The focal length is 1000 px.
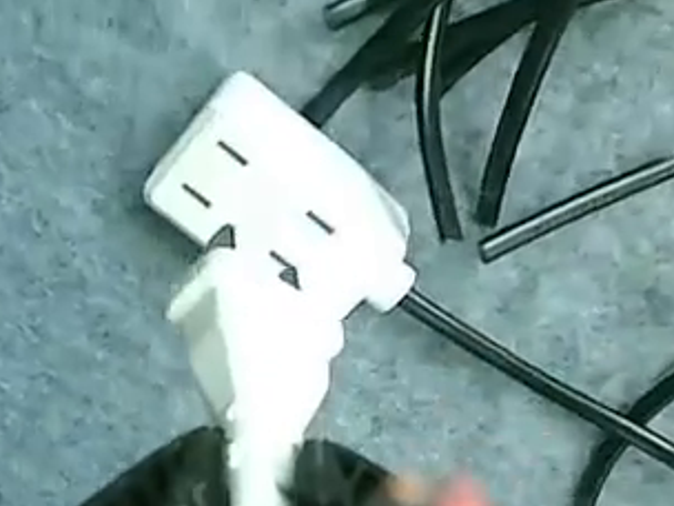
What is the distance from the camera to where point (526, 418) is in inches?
9.18

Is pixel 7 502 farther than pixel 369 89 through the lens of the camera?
Yes

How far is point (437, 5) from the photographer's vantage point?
0.19 metres

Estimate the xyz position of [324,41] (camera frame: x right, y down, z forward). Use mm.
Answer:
(-2, -43, 205)

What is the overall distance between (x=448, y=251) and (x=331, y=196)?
40 mm

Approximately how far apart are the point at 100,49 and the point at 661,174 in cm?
11.9

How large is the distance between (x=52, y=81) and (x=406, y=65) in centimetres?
7.2

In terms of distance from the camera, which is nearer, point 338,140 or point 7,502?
point 338,140

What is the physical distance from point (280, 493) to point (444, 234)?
8.7cm

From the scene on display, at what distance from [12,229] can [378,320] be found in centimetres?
8.2

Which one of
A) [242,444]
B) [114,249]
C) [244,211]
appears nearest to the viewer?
[242,444]

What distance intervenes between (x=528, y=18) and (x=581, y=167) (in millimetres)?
37

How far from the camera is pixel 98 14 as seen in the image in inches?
7.95

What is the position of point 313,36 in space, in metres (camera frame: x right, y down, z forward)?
(-0.005, -0.044, 0.204)

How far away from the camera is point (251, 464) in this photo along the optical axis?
0.13 meters

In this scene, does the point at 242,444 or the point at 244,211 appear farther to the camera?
the point at 244,211

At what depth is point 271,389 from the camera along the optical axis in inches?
5.24

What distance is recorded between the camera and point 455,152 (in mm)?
212

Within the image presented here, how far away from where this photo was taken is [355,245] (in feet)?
0.65

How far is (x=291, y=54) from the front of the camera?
0.20m

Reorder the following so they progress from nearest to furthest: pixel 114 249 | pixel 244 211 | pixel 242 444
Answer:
pixel 242 444, pixel 244 211, pixel 114 249

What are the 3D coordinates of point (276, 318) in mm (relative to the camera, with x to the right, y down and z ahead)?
(-8, 9, 137)

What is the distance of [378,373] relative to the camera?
229mm
